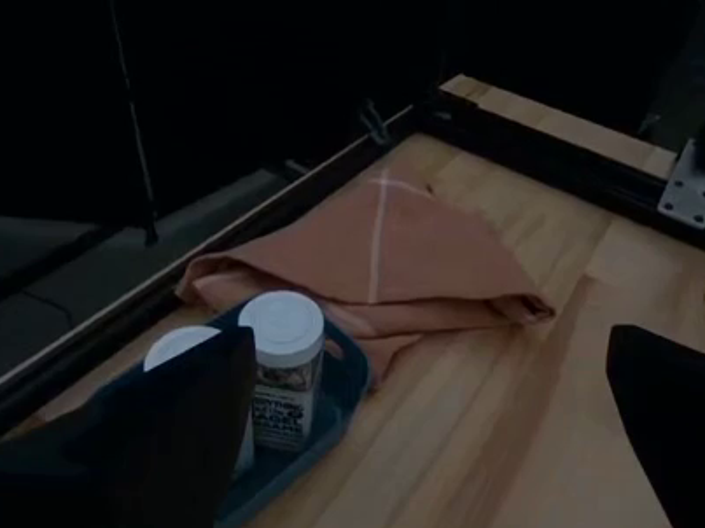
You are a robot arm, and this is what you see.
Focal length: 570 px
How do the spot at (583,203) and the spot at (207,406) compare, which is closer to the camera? the spot at (207,406)
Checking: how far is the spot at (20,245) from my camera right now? 1726 millimeters
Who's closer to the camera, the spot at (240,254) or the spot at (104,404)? the spot at (104,404)
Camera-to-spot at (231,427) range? 94 millimeters
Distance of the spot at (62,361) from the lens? 393 millimeters
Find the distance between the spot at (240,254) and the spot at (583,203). 378 millimeters
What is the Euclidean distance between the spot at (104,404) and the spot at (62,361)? 362 millimeters
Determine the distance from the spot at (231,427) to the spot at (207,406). 12 millimeters
